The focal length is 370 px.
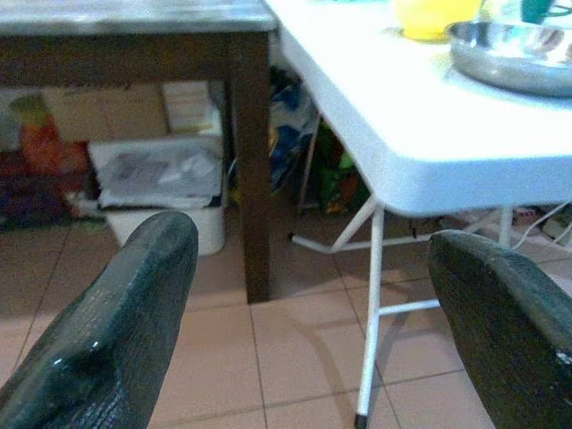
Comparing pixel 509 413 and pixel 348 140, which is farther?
pixel 348 140

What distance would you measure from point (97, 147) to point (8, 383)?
1165 mm

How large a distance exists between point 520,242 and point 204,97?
44.09 inches

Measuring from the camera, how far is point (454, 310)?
0.291ft

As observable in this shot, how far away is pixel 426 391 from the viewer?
0.836m

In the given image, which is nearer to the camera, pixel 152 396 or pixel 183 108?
pixel 152 396

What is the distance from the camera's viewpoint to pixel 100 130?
1.049 m

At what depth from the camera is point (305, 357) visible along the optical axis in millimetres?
884

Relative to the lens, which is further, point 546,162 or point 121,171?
point 121,171

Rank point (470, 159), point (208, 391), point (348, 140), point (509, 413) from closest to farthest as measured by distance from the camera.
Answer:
point (509, 413), point (470, 159), point (348, 140), point (208, 391)

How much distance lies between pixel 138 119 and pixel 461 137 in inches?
39.88

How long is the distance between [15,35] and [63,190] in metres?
0.778

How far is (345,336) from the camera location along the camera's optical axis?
92.6 cm

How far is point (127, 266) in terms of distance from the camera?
0.068 m

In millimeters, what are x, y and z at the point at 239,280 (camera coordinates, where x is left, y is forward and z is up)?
(144, 1054, -189)

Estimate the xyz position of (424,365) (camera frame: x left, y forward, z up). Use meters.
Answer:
(-0.326, 0.880, -0.364)

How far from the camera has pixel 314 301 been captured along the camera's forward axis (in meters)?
1.002

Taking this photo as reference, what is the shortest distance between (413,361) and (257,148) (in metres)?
0.637

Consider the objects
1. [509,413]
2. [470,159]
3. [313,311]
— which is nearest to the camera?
[509,413]

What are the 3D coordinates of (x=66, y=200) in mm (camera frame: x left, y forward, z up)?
(729, 1178, 48)

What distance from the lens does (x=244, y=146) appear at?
67.4 cm

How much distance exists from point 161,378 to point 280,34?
0.543 metres

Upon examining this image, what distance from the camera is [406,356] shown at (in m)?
0.895
